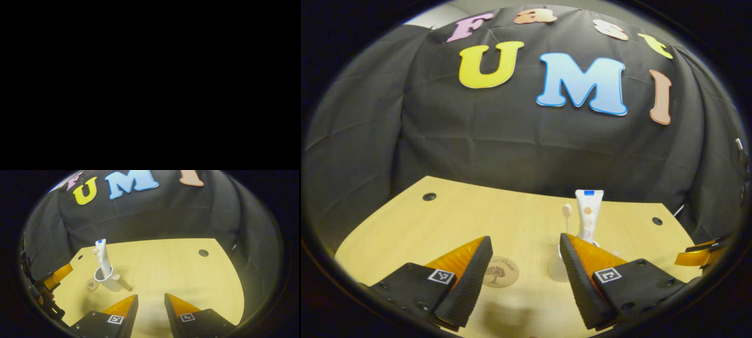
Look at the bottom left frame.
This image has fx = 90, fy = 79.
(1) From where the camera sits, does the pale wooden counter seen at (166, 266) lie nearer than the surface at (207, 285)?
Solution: No.
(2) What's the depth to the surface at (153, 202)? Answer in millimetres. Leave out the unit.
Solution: 472
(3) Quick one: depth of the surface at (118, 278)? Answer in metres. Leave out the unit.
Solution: 0.238
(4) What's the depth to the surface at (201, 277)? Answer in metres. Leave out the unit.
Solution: 0.294
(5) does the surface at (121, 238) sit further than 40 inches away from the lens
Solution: No.
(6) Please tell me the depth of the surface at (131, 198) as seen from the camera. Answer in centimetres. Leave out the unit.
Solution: 47.8
